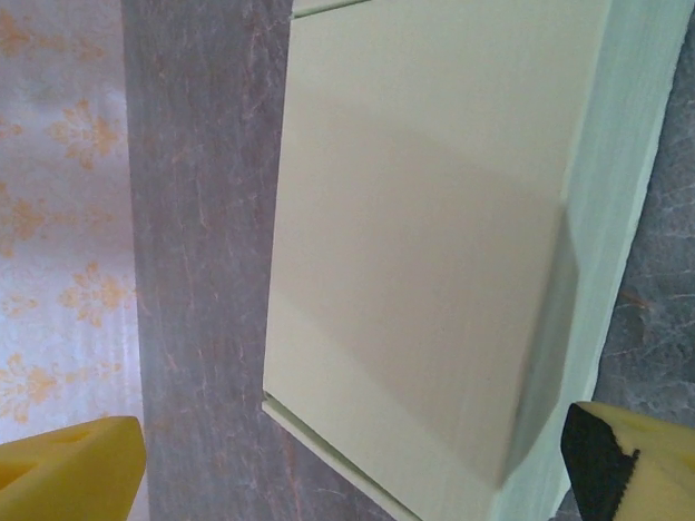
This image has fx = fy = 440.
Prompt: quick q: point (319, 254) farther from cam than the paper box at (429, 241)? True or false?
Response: true

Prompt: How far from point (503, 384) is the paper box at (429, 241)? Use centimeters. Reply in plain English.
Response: distance from the paper box at (429, 241) to point (503, 384) is roughly 3.8 cm

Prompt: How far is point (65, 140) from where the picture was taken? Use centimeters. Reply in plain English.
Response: The distance from the camera to point (65, 140) is 37.0 cm.

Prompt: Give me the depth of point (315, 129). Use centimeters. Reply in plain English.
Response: Seen from the camera, point (315, 129) lies at a depth of 13.9 cm.

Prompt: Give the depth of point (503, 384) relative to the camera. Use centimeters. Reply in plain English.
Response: The depth of point (503, 384) is 9.9 cm.

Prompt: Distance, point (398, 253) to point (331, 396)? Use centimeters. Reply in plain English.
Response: The estimated distance from point (331, 396) to point (398, 253) is 5.7 cm.

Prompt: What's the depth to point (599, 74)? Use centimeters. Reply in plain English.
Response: From the lens, point (599, 74) is about 8.2 cm away.

